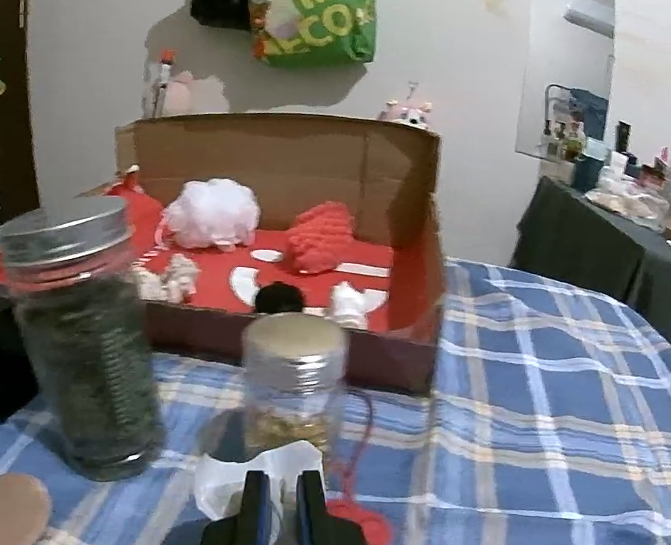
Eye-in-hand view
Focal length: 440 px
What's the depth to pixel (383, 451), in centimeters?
It's roughly 21 cm from the lens.

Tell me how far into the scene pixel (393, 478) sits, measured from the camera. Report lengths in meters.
Somewhere near 0.20 m.

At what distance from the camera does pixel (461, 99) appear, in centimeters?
I'd say 122 cm.

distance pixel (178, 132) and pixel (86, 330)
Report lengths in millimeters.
394 mm or so.

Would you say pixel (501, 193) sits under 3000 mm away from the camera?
yes

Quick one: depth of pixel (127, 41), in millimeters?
Looks like 1246 mm.

